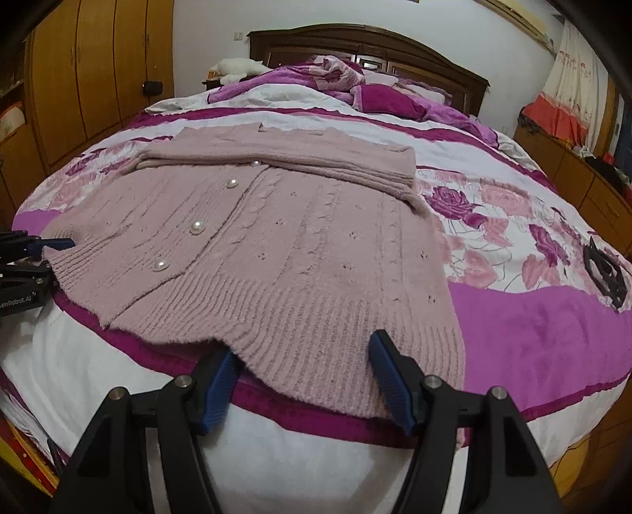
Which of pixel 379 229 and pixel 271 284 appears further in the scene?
pixel 379 229

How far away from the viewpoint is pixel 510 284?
0.618 feet

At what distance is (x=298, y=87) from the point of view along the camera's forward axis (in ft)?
2.249

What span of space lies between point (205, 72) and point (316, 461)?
276.6 cm

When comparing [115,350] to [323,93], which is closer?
[115,350]

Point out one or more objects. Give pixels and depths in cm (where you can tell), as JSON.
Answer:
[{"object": "wooden wardrobe", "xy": [99, 59]}, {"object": "cardigan", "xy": [277, 245], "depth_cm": 19.3}, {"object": "rumpled blanket", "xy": [356, 87], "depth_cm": 69.0}]

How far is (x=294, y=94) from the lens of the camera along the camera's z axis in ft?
2.242

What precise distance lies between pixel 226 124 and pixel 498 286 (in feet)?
1.949

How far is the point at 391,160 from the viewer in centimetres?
33.4

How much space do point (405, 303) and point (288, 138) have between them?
0.372 m

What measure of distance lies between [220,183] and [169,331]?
0.626ft

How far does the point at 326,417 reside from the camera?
0.097 metres

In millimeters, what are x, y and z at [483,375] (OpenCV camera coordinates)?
(131, 77, 130)

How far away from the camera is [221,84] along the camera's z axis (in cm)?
146.0

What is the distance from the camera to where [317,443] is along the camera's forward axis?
0.287 ft

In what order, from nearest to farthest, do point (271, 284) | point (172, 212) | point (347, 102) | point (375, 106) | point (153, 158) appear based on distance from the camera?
point (271, 284) < point (172, 212) < point (153, 158) < point (375, 106) < point (347, 102)

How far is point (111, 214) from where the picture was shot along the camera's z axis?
0.213 m

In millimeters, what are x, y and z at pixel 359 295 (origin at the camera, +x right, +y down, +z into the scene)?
(35, 16, 152)
